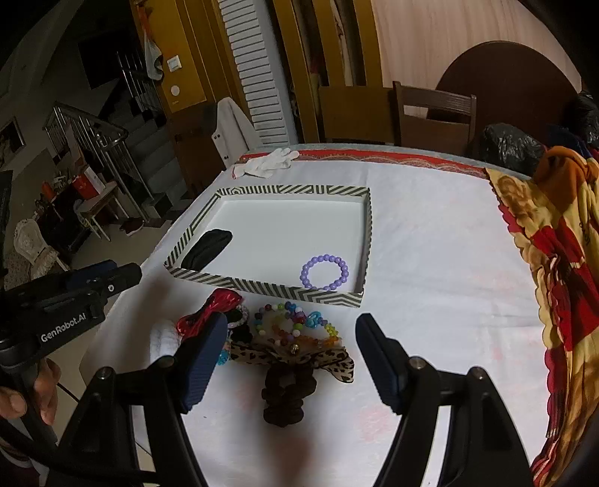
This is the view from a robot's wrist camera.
point x=323, y=63 depth estimate (cm) ... 81.9
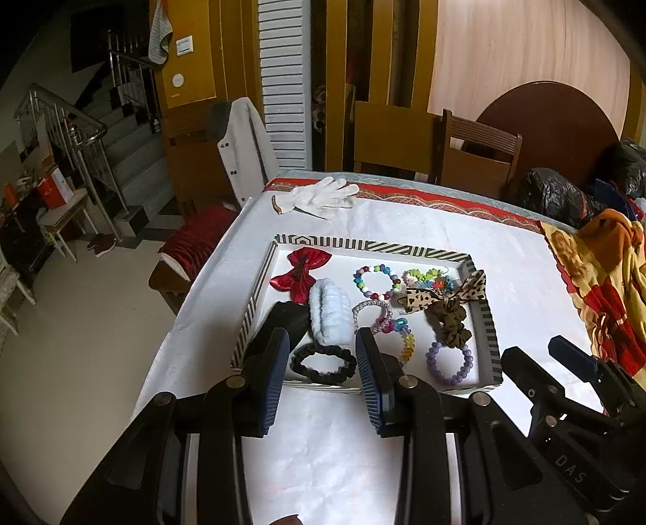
point x=265, y=177 depth estimate (cm) ... 97.5
